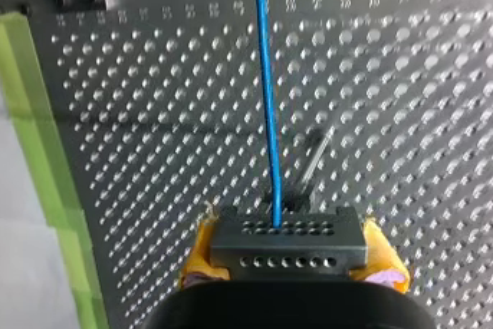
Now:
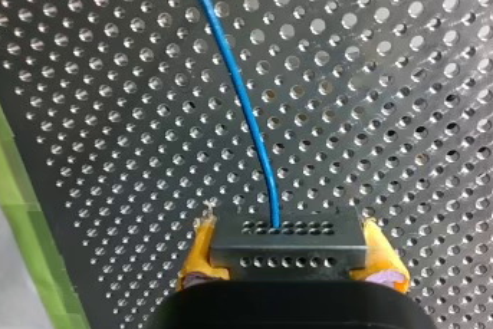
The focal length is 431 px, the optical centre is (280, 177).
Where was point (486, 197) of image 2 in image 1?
out of view
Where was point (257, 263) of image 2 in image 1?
moved
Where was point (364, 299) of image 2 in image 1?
on the gripper
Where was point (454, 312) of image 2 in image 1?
out of view
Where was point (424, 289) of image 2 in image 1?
out of view
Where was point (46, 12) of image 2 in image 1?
[135, 178]
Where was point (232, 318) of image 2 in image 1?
on the gripper
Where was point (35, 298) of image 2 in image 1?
out of view
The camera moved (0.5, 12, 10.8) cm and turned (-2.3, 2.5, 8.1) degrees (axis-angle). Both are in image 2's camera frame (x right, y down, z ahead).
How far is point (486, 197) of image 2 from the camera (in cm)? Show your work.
Same point in image 1: out of view, so can't triangulate
Depth by eye: about 31.2 cm
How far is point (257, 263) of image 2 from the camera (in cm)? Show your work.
Same point in image 1: it moved, so can't triangulate
Depth by eye: about 11.4 cm
